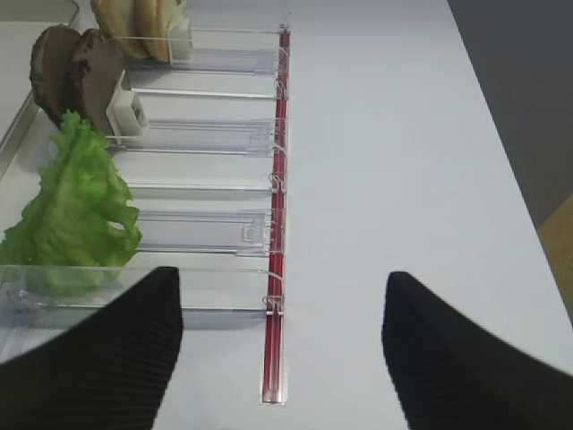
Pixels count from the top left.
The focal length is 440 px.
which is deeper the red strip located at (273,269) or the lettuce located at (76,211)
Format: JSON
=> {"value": "red strip"}
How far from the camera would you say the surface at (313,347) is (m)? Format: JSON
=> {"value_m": 0.288}
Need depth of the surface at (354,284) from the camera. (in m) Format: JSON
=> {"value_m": 0.316}
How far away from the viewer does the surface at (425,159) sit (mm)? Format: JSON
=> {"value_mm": 388}
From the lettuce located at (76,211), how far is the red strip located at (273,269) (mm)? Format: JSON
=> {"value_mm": 135}
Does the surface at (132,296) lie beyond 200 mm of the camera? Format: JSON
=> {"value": false}
